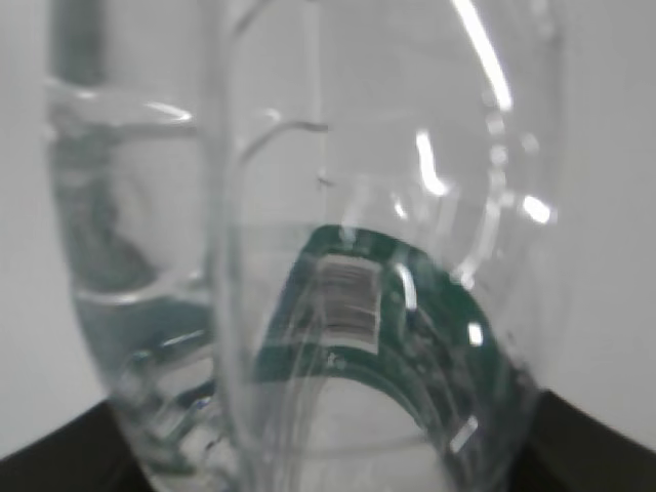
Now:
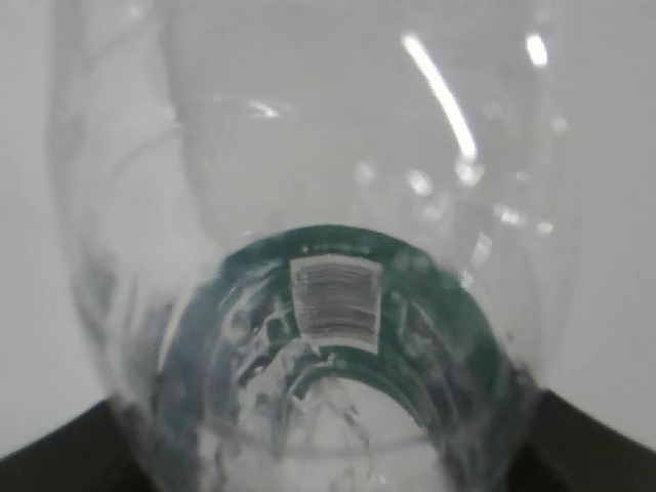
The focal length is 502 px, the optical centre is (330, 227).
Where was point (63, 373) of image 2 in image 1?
[7, 310]
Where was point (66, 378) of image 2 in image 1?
[8, 317]
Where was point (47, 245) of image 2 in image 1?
[43, 179]
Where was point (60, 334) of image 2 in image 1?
[20, 271]
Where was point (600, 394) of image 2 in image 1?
out of view
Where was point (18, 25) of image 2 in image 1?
out of view
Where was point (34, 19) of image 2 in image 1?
out of view
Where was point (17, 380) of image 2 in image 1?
out of view
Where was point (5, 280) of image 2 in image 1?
out of view
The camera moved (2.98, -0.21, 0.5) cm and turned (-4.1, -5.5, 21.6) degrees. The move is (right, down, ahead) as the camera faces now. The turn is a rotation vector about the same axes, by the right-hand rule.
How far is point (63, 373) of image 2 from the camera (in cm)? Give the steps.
Same point in image 1: (7, 310)
Lens distortion: small
With the camera's turn undone = (7, 310) rotated by (4.1, 5.5, -21.6) degrees = (117, 368)
Disparity in x = 117 - 63 = 54 px
Pixels from centre = 117 - 330 = -213 px
Depth = (focal length × move right - pixels from centre × move ahead) / disparity = (502 × 2.98 - (-213) × 0.5) / 54 = (1495.96 - (-106.5)) / 54 = 1602.46 / 54 = 29.7 cm
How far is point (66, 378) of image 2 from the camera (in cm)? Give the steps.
Same point in image 1: (8, 317)
Lens distortion: small
With the camera's turn undone = (8, 317) rotated by (4.1, 5.5, -21.6) degrees = (120, 373)
Disparity in x = 120 - 66 = 54 px
Pixels from centre = 120 - 330 = -210 px
Depth = (focal length × move right - pixels from centre × move ahead) / disparity = (502 × 2.98 - (-210) × 0.5) / 54 = (1495.96 - (-105)) / 54 = 1600.96 / 54 = 29.6 cm
